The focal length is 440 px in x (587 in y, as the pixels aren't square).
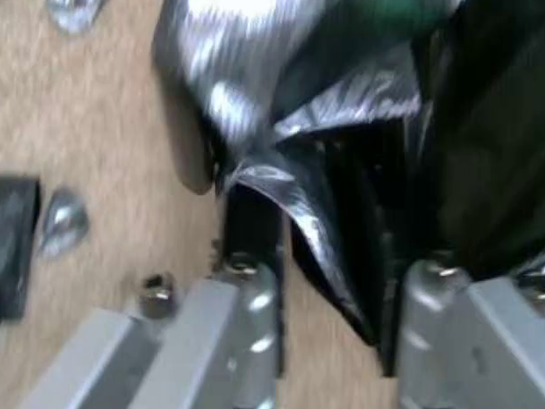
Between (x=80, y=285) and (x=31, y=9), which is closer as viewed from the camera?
(x=80, y=285)

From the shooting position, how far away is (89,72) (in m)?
0.393

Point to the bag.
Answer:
(384, 17)

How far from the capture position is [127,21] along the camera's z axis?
40.0cm

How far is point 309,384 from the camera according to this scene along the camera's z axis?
0.997 ft

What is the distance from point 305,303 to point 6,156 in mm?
281

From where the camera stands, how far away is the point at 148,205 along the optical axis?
1.155 ft

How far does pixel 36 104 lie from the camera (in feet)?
1.292

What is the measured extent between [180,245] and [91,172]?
3.80 inches

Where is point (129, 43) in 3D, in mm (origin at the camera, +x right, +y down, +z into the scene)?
(-130, -111, 394)

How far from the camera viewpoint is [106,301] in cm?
33.8

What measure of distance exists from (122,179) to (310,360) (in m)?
0.186

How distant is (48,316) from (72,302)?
0.020 metres

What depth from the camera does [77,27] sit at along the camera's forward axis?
40.4 cm

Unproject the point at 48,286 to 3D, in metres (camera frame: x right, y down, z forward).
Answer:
(-0.175, 0.048, 0.348)

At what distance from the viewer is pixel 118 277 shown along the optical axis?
0.341 meters
